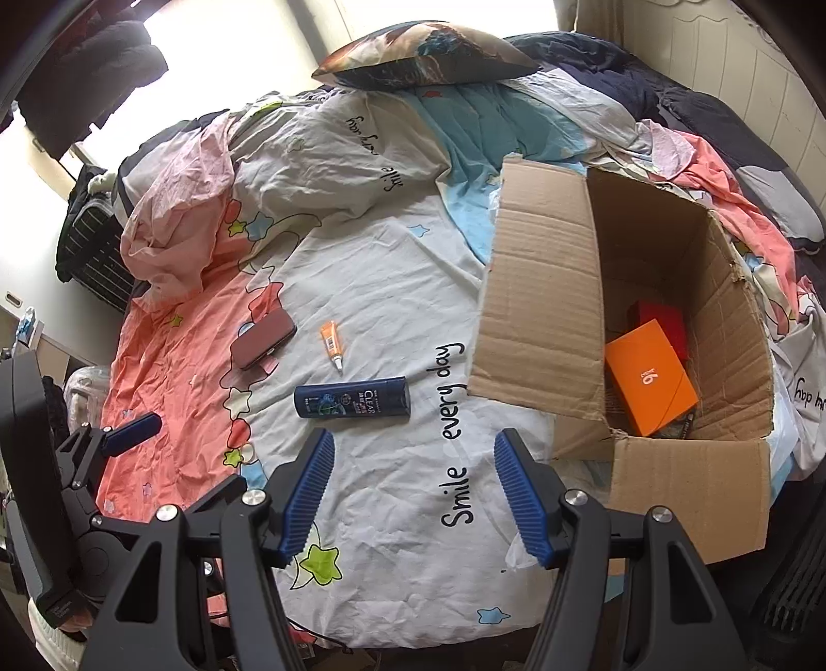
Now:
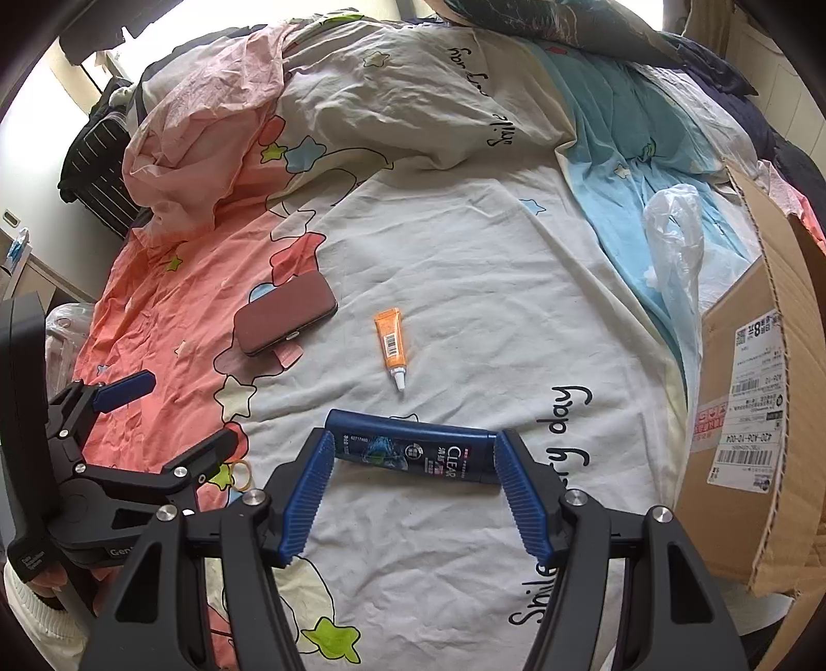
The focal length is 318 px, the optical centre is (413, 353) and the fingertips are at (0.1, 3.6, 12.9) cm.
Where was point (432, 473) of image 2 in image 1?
[361, 412]
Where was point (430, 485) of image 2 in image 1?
[365, 424]
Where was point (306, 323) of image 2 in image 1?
[278, 342]
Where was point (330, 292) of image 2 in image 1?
[290, 320]
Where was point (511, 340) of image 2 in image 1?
[406, 324]
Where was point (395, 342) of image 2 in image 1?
[333, 341]
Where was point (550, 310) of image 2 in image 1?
[432, 299]
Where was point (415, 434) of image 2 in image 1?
[345, 388]
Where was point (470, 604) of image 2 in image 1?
[406, 507]
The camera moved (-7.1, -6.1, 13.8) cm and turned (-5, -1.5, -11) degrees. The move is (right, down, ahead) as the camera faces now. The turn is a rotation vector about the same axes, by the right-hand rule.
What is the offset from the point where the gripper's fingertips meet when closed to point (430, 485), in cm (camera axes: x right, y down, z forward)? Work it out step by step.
Match in image 1: (365, 424)
Lens distortion: too large to triangulate
Estimated depth ≈ 22.6 cm
Right of the camera ≈ 1.2 cm
Down from the camera ≈ 10.1 cm
Offset = (right, down, depth) - fingertips = (1.2, 10.1, 22.6) - (0.1, 3.6, 12.9) = (1.1, 6.5, 9.7) cm
Between the fingers? no
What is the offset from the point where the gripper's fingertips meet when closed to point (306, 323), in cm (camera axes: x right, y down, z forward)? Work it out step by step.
Match in image 1: (278, 342)
Lens distortion: too large to triangulate
Estimated depth ≈ 28.8 cm
Right of the camera ≈ -10.2 cm
Down from the camera ≈ -2.8 cm
Offset = (right, down, depth) - fingertips = (-10.2, -2.8, 28.8) - (0.1, 3.6, 12.9) = (-10.3, -6.4, 15.9) cm
Between the fingers? no
